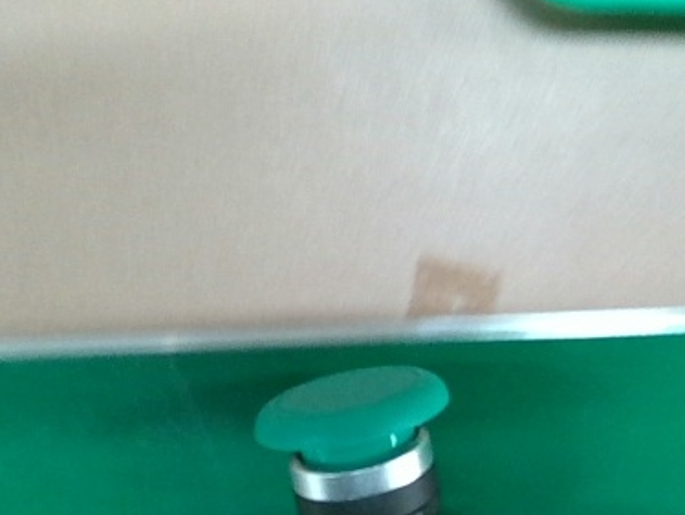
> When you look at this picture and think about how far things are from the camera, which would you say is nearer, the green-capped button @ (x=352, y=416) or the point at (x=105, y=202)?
the green-capped button @ (x=352, y=416)
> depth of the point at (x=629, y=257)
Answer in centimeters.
23.4 cm
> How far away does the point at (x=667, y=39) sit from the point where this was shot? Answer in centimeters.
22.9 cm
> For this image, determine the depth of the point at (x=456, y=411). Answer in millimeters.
172 mm
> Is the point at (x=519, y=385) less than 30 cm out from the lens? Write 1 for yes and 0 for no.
1
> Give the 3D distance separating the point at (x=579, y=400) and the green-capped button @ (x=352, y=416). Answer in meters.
0.066 m
